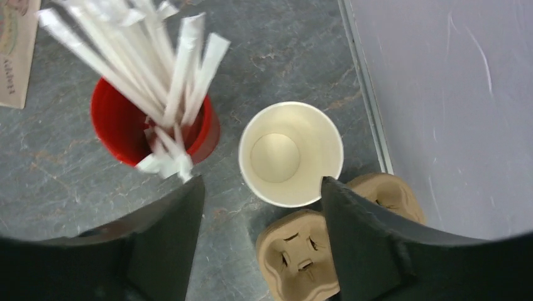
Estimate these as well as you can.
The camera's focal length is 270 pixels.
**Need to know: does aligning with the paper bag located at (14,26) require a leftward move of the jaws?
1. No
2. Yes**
2

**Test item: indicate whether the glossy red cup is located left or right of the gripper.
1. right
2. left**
2

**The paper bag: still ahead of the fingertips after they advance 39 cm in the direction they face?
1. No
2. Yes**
1

